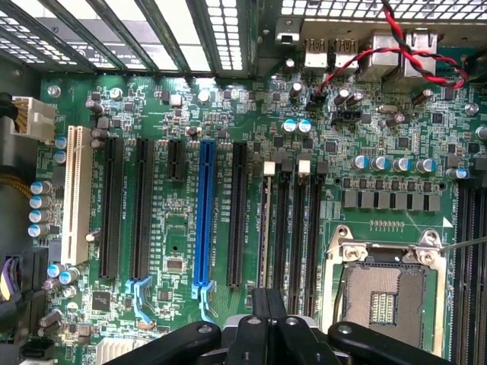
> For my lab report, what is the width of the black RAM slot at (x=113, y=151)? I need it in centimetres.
The real width of the black RAM slot at (x=113, y=151) is roughly 1.1 centimeters.
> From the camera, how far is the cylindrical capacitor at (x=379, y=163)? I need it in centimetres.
From the lens, the cylindrical capacitor at (x=379, y=163) is about 18.3 centimeters away.
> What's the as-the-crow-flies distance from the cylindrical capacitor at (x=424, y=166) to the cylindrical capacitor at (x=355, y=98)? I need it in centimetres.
A straight line from the cylindrical capacitor at (x=424, y=166) to the cylindrical capacitor at (x=355, y=98) would be 5.9 centimeters long.
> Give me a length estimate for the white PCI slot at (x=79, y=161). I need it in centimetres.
The estimate for the length of the white PCI slot at (x=79, y=161) is 8.5 centimeters.
